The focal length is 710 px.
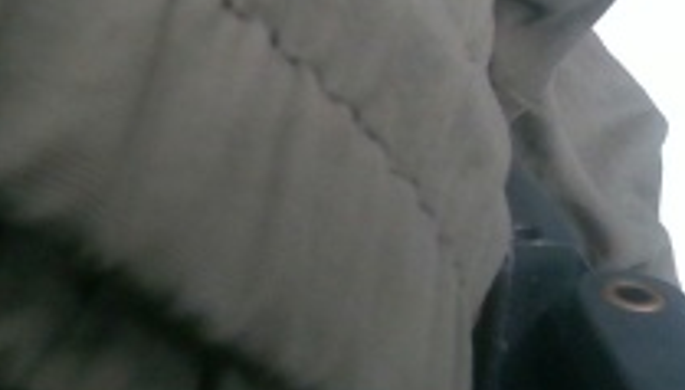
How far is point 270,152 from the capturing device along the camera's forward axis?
0.06 meters

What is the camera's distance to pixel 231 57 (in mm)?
59

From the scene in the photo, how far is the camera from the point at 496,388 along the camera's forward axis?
82mm

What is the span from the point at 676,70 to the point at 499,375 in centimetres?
22.7

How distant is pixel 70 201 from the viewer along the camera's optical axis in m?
0.05

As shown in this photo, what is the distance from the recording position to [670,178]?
0.790ft

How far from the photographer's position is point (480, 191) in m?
0.07

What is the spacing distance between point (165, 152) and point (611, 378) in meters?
0.04

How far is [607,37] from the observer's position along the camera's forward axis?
10.39 inches

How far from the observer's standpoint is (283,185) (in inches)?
2.42

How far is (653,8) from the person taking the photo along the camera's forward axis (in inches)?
11.21

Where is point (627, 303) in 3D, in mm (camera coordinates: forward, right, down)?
(77, 30, 11)

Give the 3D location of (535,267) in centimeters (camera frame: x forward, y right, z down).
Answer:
(8.1, 2.1, 0.8)

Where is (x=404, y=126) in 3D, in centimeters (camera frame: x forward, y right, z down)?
(6.9, 0.6, -0.7)

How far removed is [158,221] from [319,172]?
0.01 m
